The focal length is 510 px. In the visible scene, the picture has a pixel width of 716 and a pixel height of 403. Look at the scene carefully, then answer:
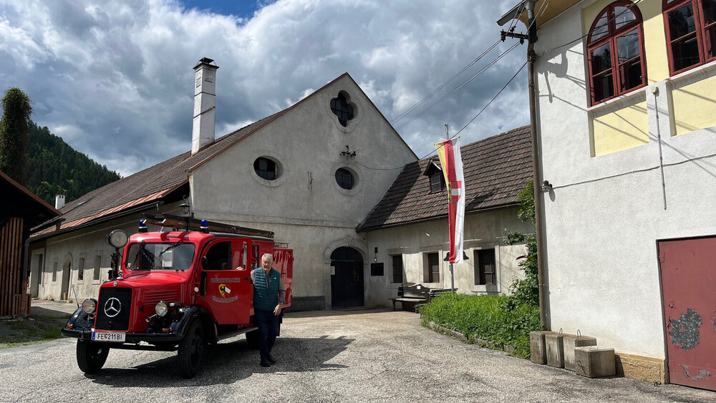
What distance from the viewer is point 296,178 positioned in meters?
20.1

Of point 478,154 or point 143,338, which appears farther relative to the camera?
point 478,154

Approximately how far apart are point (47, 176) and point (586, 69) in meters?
60.9

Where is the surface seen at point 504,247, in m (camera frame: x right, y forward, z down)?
(4.42, 15.52, 1.38)

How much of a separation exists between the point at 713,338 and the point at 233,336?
23.2 feet

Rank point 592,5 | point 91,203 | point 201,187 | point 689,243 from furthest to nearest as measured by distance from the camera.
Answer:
point 91,203 → point 201,187 → point 592,5 → point 689,243

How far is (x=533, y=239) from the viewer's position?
10.4m

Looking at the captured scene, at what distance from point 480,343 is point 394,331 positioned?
8.64 feet

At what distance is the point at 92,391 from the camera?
22.5ft

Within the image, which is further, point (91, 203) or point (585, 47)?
point (91, 203)

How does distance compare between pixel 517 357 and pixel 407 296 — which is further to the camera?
pixel 407 296

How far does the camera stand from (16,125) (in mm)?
23750

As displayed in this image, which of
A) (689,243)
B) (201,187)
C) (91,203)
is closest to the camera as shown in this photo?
(689,243)

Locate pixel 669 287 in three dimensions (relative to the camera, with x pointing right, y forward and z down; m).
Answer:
(4.37, 7.23, 1.21)

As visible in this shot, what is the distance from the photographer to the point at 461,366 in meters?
8.48

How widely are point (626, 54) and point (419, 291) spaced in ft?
37.5

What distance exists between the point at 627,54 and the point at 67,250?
2601 cm

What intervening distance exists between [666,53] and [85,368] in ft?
32.2

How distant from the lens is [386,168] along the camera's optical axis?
75.6 feet

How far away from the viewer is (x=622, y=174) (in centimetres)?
798

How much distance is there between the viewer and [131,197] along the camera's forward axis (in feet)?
70.3

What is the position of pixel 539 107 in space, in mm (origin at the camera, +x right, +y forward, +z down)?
(3412, 9664, -1777)

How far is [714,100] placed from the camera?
272 inches
